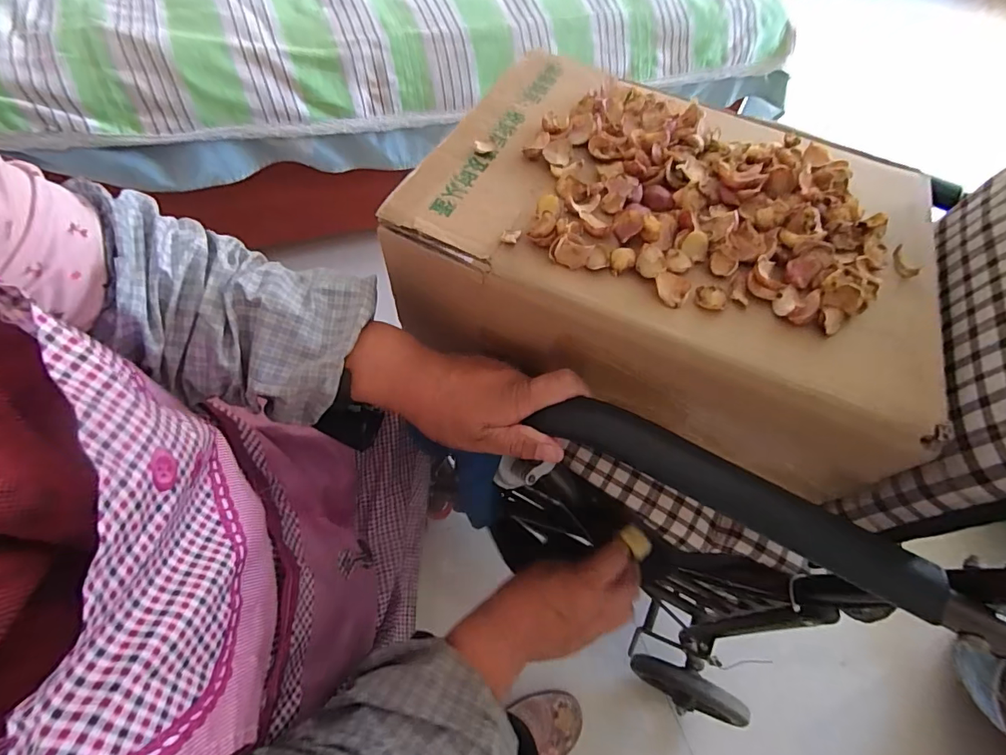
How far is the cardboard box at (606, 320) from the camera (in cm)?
37.9
